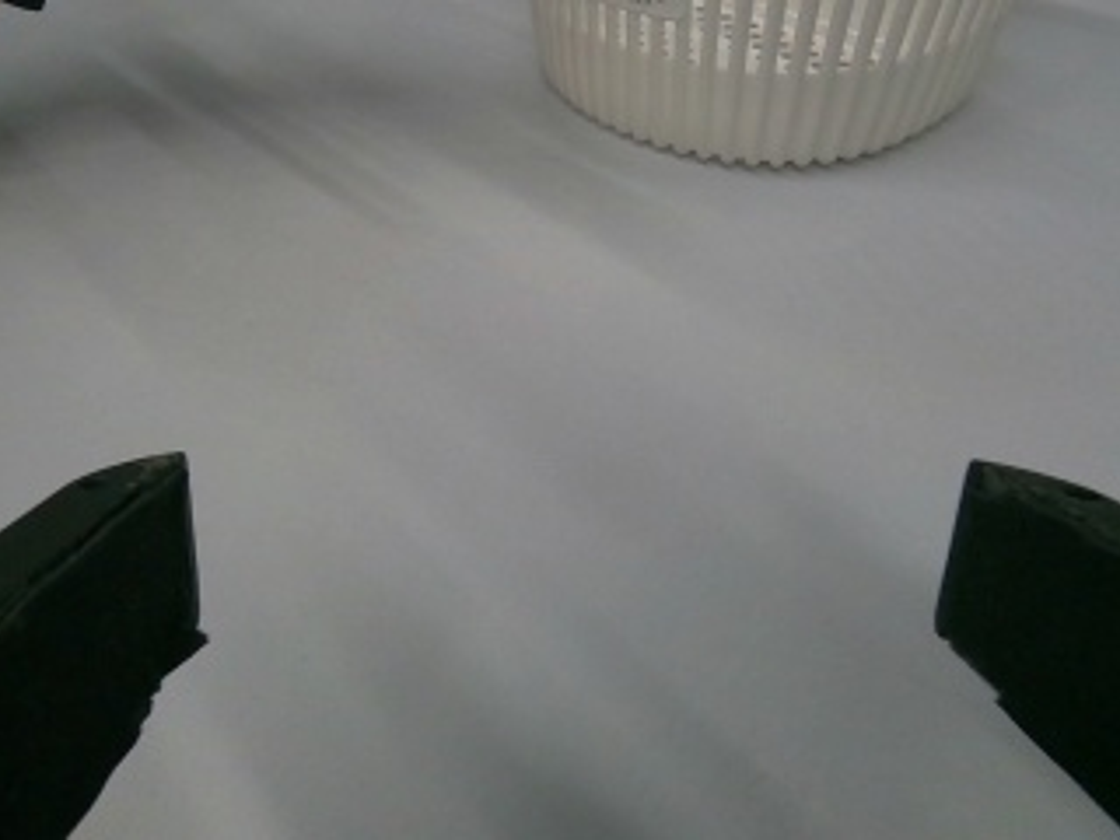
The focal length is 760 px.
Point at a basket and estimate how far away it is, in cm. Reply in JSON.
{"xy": [782, 82], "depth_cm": 20.5}
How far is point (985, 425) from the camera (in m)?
0.17
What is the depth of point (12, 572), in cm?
6.4
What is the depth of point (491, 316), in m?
0.21
